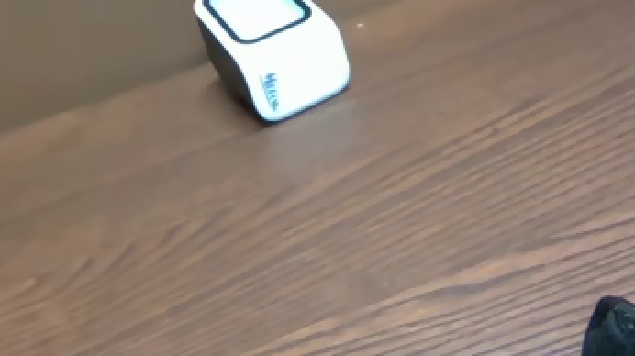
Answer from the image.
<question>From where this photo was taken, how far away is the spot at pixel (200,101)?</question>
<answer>547 millimetres</answer>
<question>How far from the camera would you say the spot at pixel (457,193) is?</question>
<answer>382 millimetres</answer>
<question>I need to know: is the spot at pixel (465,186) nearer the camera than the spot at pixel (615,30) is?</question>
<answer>yes</answer>
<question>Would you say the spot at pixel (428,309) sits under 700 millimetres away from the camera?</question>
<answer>yes</answer>
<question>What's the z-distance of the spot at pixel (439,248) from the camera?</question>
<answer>347 millimetres</answer>
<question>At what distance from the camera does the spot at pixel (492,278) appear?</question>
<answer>325 millimetres</answer>
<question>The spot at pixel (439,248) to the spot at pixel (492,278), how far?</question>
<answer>33 millimetres</answer>
